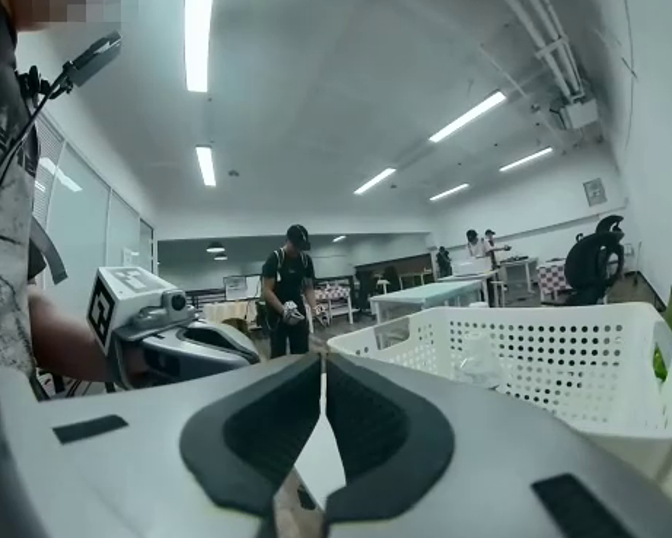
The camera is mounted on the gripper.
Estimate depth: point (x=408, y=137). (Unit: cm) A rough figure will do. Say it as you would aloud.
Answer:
three hundred ninety-eight centimetres
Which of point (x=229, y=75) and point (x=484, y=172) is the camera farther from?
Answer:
point (x=484, y=172)
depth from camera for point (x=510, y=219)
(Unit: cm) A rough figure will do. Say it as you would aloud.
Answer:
four hundred eighty-nine centimetres
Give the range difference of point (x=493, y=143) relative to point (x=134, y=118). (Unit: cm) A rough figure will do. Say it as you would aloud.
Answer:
one hundred eighty centimetres
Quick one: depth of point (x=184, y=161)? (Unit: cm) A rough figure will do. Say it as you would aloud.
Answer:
three hundred sixty centimetres
